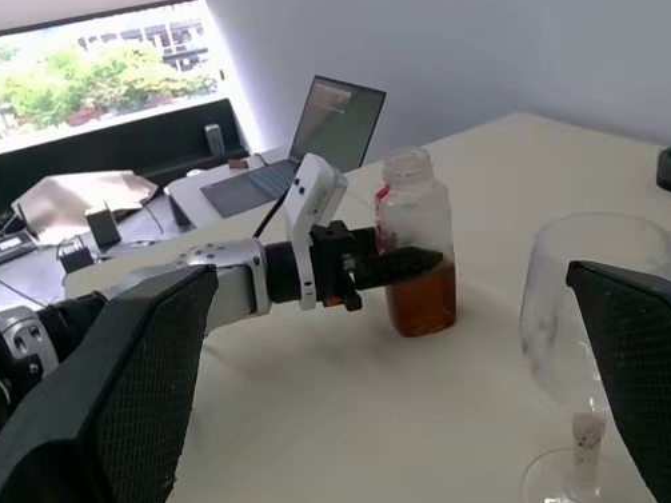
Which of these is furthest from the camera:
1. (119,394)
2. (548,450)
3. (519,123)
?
(519,123)

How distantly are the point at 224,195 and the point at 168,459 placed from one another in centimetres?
101.5

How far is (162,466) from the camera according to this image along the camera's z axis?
7.4cm

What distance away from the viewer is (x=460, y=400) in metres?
0.386

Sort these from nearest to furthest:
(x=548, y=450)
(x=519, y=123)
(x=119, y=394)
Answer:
1. (x=119, y=394)
2. (x=548, y=450)
3. (x=519, y=123)

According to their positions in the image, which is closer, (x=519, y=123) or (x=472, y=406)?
(x=472, y=406)

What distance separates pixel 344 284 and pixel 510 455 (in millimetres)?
168

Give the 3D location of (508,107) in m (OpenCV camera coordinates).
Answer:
(0.318, -0.263, 0.945)

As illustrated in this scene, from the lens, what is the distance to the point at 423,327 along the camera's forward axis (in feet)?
1.479

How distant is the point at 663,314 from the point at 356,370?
1.202 ft

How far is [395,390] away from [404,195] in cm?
14.9

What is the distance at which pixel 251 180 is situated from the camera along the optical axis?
43.56 inches

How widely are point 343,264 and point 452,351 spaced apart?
4.54 inches

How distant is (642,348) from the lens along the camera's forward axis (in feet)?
0.261

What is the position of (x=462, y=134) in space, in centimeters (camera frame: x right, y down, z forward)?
(21.2, -19.5, 86.5)

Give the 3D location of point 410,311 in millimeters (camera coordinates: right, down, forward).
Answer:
(63, 50, 445)

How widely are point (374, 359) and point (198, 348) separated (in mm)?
357

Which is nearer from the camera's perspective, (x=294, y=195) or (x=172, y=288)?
(x=172, y=288)

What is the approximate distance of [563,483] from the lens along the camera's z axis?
31.6cm

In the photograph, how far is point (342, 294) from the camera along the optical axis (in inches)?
16.73

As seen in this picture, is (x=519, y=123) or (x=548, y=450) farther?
(x=519, y=123)

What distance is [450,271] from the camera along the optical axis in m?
0.438

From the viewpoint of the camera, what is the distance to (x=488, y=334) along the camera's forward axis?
0.441 meters
